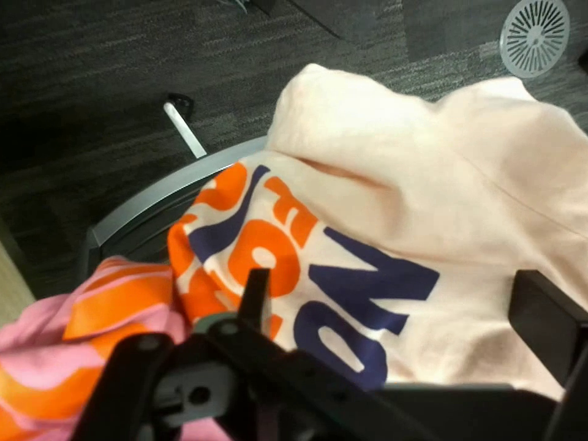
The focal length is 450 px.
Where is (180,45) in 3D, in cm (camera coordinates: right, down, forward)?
(-28.2, -43.6, 112.8)

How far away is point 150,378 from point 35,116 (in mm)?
1230

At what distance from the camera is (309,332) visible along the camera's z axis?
0.17m

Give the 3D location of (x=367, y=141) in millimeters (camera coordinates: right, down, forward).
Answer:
(30, -32, 184)

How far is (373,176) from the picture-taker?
0.18 meters

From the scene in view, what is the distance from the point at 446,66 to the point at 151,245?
1012 mm

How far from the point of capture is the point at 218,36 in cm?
113.8

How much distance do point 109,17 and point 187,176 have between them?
0.59 metres

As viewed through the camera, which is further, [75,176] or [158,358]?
[75,176]

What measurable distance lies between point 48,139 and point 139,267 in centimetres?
114.3

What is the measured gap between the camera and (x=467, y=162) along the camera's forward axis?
0.17 metres

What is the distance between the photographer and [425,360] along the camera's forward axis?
15.7 centimetres

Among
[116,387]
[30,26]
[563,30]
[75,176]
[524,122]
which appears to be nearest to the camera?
[116,387]

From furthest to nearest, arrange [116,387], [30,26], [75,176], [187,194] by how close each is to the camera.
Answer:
1. [75,176]
2. [30,26]
3. [187,194]
4. [116,387]

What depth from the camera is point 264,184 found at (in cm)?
19.0

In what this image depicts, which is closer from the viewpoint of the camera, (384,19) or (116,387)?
(116,387)

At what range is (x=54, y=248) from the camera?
126.0cm

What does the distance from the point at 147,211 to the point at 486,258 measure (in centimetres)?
64.3

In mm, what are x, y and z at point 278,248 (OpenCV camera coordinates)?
(-6, 11, 175)

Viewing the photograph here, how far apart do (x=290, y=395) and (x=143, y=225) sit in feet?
2.25

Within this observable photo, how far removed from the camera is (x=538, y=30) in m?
1.28

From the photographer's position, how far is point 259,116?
1.23 m

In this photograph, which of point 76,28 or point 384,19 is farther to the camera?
point 384,19
